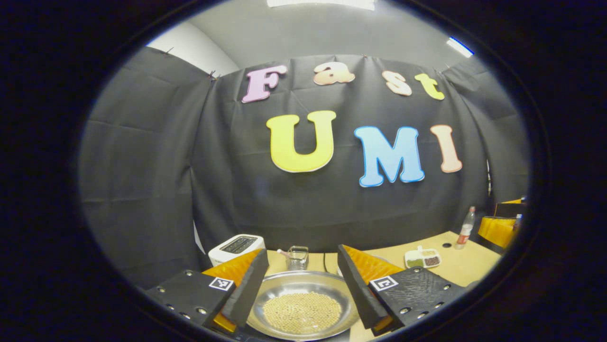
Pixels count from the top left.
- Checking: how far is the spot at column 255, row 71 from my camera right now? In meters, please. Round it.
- I'd estimate 0.87 m.
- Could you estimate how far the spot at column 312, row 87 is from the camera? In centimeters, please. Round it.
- Its depth is about 78 cm.
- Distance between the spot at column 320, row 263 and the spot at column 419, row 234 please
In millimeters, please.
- Straight line: 568 mm.
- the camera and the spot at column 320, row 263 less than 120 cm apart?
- Yes.
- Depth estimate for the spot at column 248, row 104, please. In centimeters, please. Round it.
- 82 cm from the camera.
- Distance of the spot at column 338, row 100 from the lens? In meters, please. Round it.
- 0.74 m from the camera.
